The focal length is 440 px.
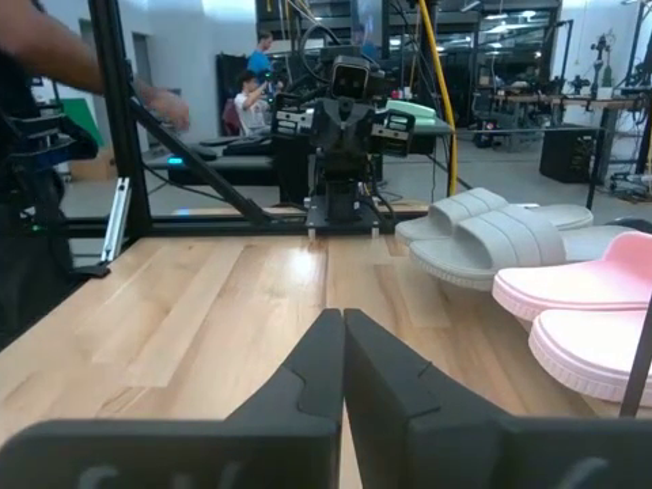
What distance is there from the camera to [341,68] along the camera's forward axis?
562 millimetres

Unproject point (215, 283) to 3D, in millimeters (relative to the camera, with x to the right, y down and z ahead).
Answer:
(-155, 54, 605)

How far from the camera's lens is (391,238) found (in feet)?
2.495

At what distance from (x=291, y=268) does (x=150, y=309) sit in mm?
206

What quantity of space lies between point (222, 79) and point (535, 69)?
3.478 metres

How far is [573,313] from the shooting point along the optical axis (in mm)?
342

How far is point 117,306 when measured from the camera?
542 mm

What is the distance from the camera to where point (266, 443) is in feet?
0.113

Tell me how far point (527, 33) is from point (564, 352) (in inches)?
217.61

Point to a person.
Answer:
(23,41)

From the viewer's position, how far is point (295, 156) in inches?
42.30

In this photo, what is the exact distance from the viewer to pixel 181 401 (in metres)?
0.371

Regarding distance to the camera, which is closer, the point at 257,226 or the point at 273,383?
the point at 273,383

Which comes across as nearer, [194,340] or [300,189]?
[194,340]

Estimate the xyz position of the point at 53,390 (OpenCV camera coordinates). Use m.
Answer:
(-0.249, 0.133, 0.386)

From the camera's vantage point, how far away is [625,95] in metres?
3.804

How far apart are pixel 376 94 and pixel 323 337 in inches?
21.35

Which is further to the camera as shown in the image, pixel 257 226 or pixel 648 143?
pixel 648 143
